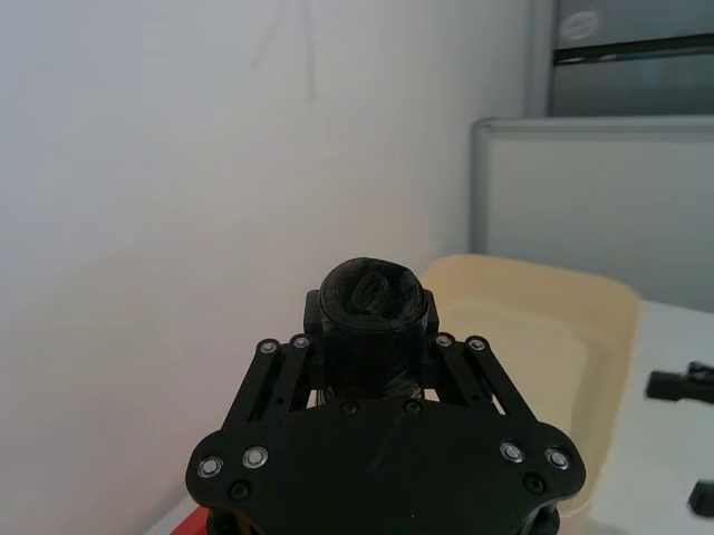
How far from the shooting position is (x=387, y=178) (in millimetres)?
588

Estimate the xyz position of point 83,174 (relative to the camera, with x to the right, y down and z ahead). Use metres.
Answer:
(-0.179, -0.062, 0.286)

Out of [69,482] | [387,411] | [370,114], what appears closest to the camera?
[387,411]

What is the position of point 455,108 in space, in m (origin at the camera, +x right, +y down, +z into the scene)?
(0.158, -0.254, 0.694)

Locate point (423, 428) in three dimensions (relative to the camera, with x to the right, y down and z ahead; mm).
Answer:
(17, 40, 109)

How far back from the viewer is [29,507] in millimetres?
292

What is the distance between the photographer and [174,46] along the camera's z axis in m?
0.311

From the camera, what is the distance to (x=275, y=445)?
4.14 inches

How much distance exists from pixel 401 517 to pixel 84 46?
1.019 feet

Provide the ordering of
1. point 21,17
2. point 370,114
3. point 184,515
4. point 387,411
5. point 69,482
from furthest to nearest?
point 370,114
point 184,515
point 69,482
point 21,17
point 387,411

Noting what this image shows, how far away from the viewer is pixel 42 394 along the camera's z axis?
289mm

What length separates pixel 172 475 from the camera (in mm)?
388

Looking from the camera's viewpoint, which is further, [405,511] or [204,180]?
[204,180]

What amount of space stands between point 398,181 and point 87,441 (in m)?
0.462

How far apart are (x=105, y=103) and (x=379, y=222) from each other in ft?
1.223

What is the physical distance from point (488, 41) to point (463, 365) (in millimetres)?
747

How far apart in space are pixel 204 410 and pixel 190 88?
0.283 metres

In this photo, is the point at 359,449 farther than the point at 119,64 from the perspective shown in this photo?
No

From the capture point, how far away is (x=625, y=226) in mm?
690

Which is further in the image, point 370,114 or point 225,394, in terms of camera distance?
point 370,114

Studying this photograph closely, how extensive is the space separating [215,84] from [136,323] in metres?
0.199

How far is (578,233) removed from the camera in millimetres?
729

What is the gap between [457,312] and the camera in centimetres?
61.5
